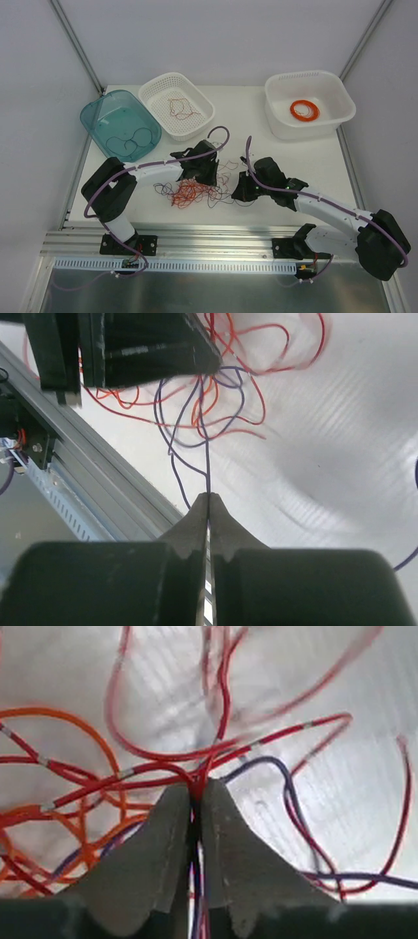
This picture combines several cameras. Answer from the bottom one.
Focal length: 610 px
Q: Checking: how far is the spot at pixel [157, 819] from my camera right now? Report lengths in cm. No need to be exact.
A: 11 cm
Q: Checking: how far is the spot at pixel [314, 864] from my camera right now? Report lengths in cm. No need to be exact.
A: 22 cm
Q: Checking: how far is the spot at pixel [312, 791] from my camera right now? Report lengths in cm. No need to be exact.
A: 20 cm
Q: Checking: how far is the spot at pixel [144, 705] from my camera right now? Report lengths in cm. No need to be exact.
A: 17 cm
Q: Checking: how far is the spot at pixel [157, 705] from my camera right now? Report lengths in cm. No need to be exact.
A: 17 cm
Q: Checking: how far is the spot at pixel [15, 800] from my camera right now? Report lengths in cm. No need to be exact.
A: 17 cm
